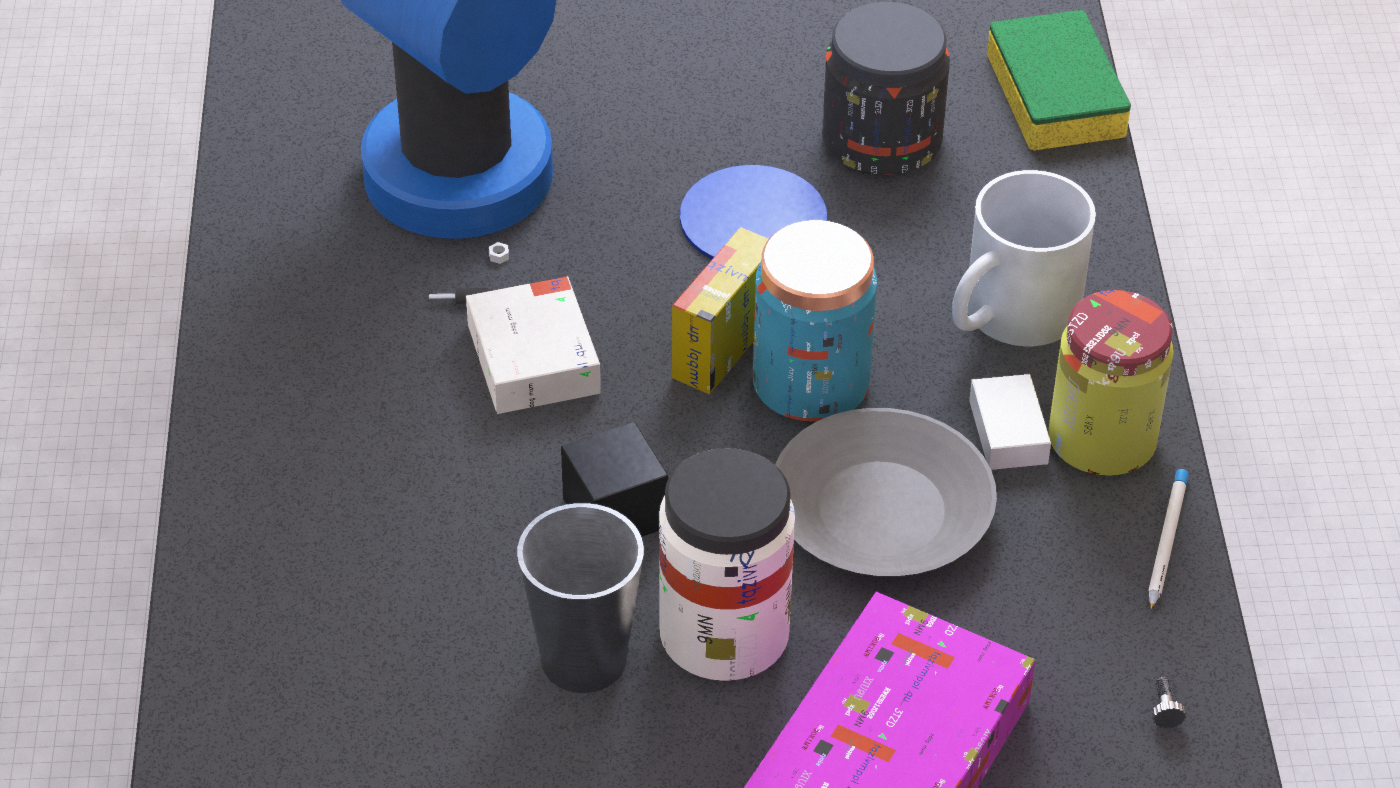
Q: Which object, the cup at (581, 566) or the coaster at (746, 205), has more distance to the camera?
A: That would be the coaster.
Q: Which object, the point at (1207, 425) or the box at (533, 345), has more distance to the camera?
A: That would be the point at (1207, 425).
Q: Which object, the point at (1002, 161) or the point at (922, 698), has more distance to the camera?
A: That would be the point at (1002, 161).
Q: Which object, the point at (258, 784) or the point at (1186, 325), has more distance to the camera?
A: That would be the point at (1186, 325).
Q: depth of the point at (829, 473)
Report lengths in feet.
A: About 6.0 feet from the camera.
